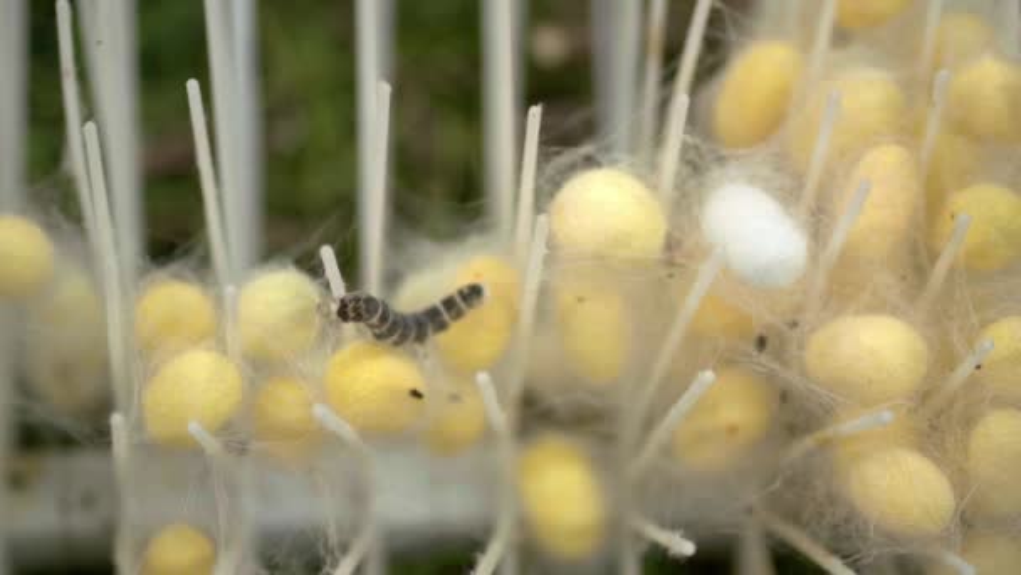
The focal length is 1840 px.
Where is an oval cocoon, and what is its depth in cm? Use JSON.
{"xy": [867, 358], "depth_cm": 42.7}
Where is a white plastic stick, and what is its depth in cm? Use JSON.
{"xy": [109, 276], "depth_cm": 43.8}
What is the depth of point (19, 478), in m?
0.51
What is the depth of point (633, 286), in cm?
45.5
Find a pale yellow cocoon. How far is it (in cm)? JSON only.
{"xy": [68, 345], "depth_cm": 49.3}
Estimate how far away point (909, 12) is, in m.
0.48
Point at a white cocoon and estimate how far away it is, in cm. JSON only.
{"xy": [754, 236], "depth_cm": 43.3}
